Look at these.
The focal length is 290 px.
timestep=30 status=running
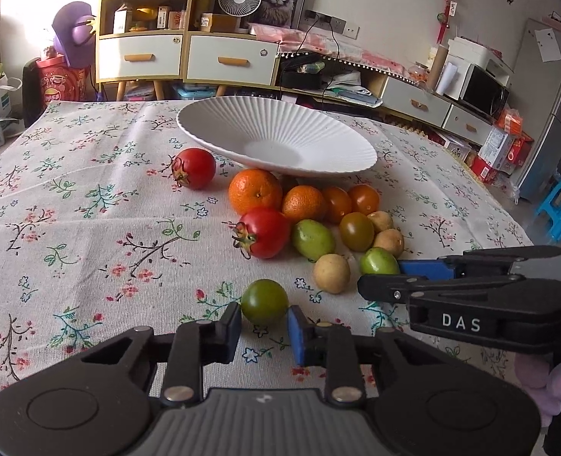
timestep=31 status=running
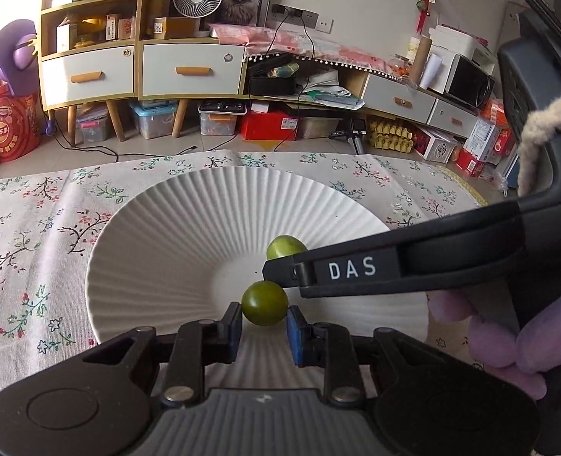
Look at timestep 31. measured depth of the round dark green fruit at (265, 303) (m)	0.147
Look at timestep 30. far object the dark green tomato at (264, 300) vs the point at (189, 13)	point at (189, 13)
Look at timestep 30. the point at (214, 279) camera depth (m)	0.179
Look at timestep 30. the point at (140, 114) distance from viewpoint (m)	0.354
